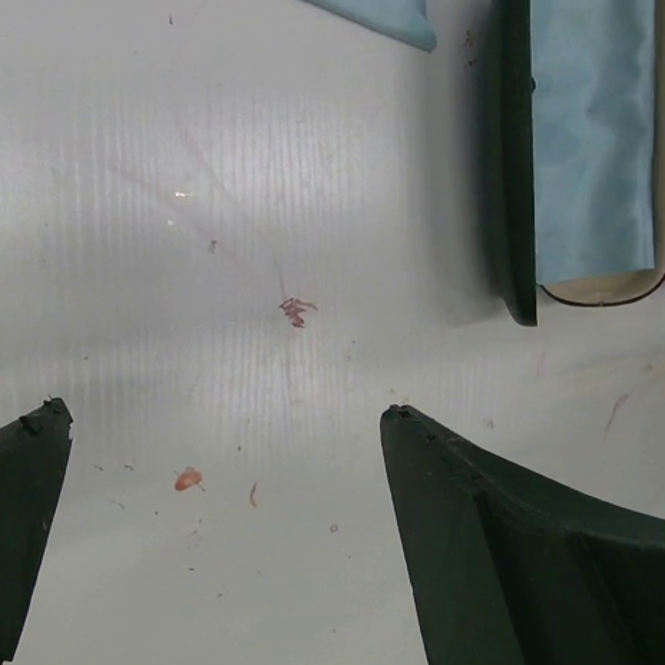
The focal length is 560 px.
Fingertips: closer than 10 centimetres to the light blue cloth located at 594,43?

No

